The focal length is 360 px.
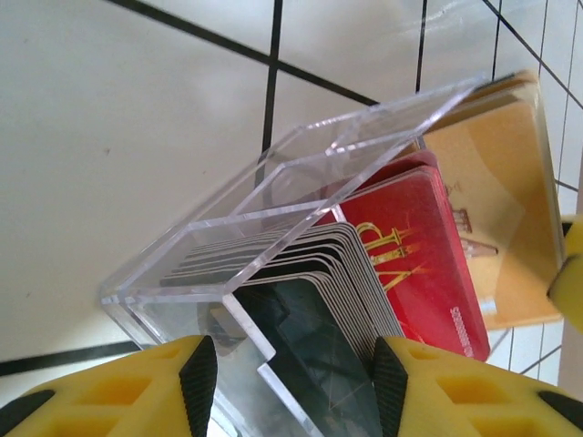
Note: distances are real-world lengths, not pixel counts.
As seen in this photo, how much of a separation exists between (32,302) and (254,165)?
79mm

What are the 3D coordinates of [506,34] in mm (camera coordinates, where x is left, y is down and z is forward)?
(-166, -143, 273)

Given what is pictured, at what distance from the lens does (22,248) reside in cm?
8.9

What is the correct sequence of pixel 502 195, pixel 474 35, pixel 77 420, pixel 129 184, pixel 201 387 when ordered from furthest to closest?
pixel 474 35 > pixel 502 195 > pixel 129 184 > pixel 201 387 > pixel 77 420

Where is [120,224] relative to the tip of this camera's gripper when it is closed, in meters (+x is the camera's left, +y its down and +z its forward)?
(0.050, -0.033, 0.010)

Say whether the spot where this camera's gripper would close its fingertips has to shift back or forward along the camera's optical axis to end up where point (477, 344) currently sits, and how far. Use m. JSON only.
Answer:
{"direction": "forward", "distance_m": 0.027}

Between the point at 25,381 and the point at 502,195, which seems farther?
the point at 502,195

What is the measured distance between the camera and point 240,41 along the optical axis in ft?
0.41

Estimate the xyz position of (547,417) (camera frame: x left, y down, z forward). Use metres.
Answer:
(-0.040, 0.031, 0.056)

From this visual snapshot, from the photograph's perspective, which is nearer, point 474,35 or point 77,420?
point 77,420

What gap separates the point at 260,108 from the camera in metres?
0.13

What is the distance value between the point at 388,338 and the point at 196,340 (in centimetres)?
4.6

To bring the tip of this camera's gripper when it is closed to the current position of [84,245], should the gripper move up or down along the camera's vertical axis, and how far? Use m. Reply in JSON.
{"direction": "up", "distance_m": 0.027}

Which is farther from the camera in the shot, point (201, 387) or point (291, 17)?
point (291, 17)

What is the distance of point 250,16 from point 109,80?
5.6cm

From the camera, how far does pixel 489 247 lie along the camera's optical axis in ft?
0.42

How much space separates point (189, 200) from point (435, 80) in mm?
169

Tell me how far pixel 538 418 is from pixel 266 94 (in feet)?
0.39

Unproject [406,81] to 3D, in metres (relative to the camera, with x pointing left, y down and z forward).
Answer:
(-0.062, -0.074, 0.191)

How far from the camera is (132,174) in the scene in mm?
105

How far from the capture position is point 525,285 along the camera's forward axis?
0.430ft

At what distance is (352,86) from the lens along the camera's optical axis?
0.16 m

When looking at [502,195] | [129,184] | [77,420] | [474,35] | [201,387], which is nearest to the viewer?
[77,420]

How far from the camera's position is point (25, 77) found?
0.09 m

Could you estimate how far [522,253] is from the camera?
0.13m

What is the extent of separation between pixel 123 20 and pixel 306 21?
0.07 metres

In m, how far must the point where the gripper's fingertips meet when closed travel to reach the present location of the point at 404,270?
0.04
